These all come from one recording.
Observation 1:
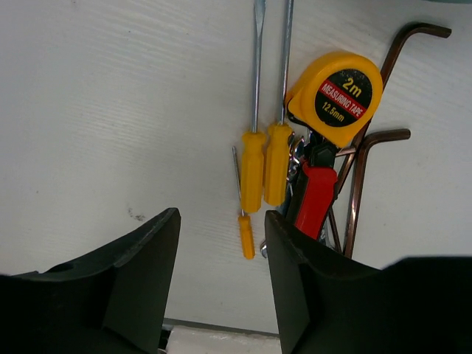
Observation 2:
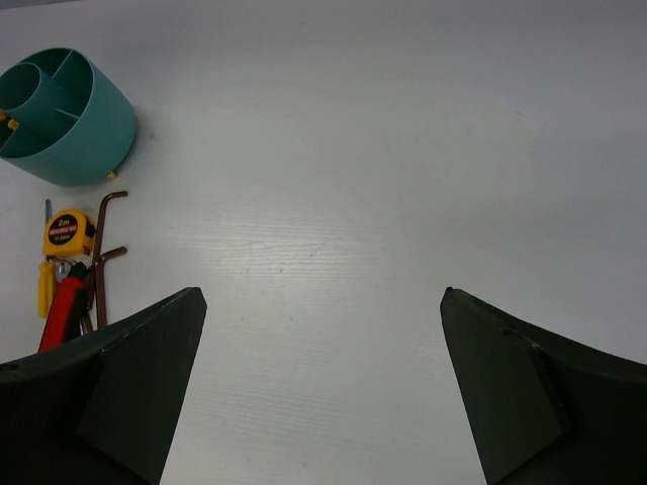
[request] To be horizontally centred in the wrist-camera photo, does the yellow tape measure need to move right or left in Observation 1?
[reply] left
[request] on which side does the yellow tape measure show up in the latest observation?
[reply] left
